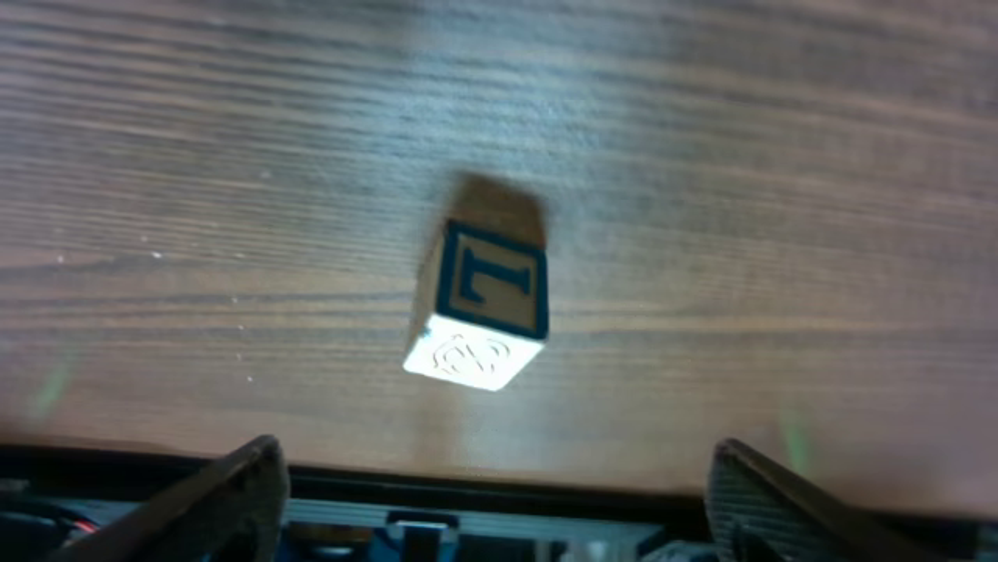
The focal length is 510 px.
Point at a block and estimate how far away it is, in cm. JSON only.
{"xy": [479, 317], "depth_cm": 11.8}
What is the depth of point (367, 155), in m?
0.116
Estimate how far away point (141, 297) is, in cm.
16.9
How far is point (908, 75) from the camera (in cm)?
9.3
